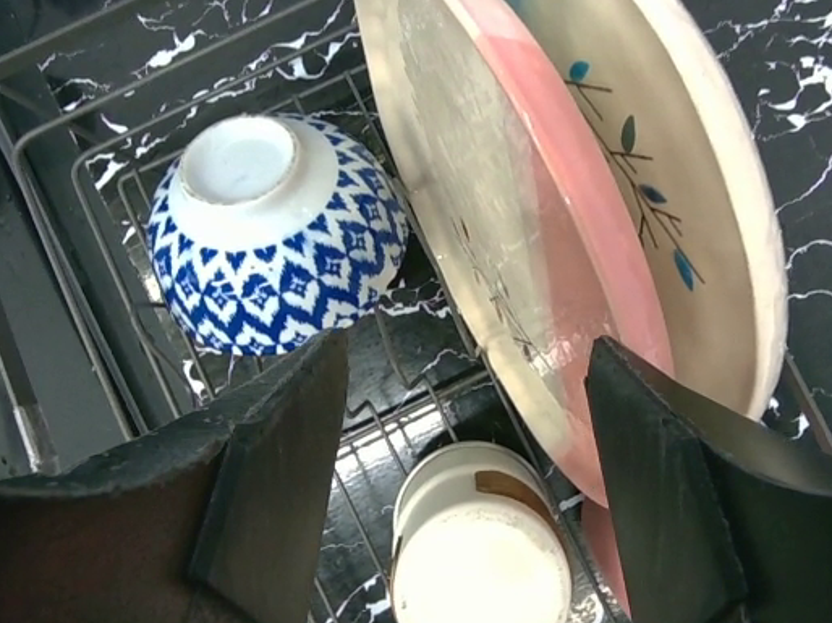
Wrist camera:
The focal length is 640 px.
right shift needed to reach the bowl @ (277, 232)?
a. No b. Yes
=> a
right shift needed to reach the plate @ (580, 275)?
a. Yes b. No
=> a
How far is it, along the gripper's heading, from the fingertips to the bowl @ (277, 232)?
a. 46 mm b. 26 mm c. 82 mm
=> c
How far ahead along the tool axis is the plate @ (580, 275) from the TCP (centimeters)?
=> 2.2 cm
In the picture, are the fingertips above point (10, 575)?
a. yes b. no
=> a
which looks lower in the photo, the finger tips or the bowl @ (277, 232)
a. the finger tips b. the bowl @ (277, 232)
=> a
